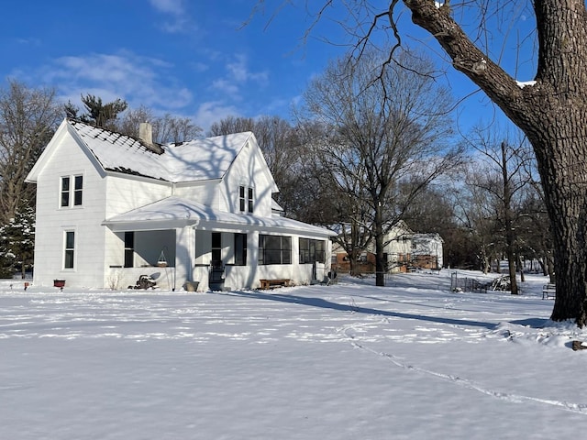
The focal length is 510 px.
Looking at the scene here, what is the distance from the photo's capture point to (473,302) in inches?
683

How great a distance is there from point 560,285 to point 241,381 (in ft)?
18.4

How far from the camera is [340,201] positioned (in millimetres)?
35031

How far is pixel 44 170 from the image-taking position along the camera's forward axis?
23.0 metres

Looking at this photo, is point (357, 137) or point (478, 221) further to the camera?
point (478, 221)

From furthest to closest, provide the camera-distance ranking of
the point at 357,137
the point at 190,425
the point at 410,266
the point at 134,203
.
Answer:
the point at 410,266
the point at 357,137
the point at 134,203
the point at 190,425

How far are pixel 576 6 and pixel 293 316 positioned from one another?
781 cm

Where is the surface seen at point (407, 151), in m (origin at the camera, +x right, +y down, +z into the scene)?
(6.25, -3.74, 27.73)

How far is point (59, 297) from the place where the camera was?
16922 mm

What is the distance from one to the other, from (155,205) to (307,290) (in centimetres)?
758

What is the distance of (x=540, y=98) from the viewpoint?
7738 millimetres

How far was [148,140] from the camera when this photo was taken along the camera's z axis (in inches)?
1054

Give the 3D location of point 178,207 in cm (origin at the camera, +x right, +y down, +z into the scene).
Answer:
(-472, -51, 2080)

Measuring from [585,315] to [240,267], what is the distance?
52.0ft

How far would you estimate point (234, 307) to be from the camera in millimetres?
13562

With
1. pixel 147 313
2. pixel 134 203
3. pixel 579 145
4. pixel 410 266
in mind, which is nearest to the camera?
pixel 579 145

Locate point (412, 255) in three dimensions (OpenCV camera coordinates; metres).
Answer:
(14.14, 4.20, 60.31)

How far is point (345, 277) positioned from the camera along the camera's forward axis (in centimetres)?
3659

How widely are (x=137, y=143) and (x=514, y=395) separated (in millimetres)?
23327

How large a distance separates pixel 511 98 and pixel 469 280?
28154mm

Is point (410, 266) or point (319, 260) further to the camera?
point (410, 266)

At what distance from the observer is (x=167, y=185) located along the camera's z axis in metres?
23.9

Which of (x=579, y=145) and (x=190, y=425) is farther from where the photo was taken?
(x=579, y=145)
